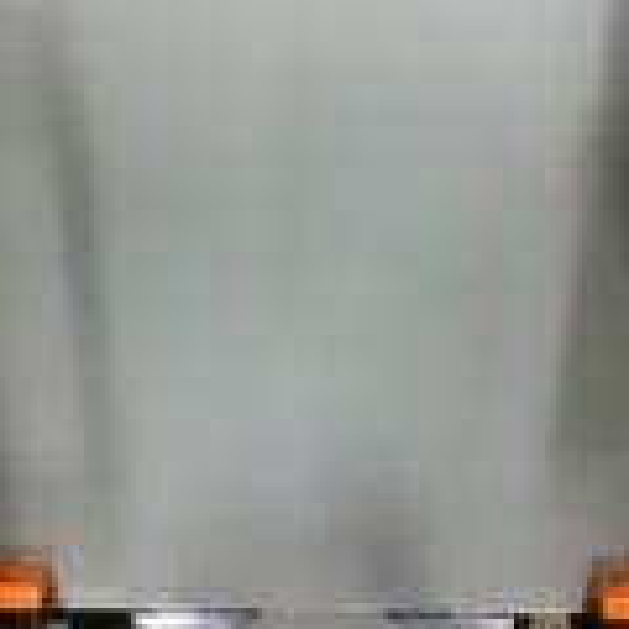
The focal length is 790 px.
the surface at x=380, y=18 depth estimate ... 11.6 inches
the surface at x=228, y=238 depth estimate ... 12.7 inches
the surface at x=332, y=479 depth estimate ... 14.2 inches
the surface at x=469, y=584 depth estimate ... 15.0 inches
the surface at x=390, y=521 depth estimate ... 14.5 inches
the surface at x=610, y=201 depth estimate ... 12.7 inches
